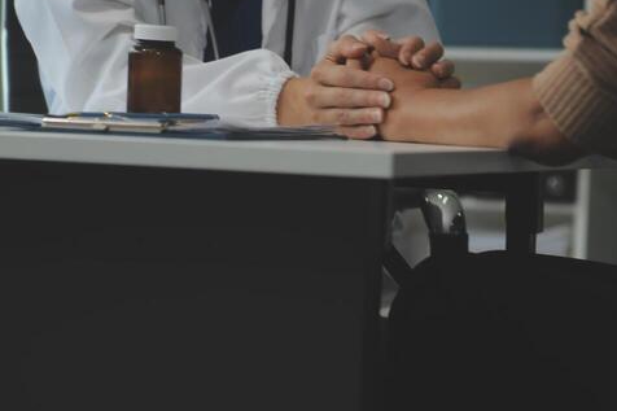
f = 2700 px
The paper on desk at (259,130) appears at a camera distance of 2.54 metres.
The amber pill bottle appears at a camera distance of 2.74 metres.
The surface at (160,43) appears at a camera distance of 2.73 metres.
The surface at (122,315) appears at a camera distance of 2.49 metres.
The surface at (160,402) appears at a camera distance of 2.49 metres.
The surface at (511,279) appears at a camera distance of 2.56 metres.
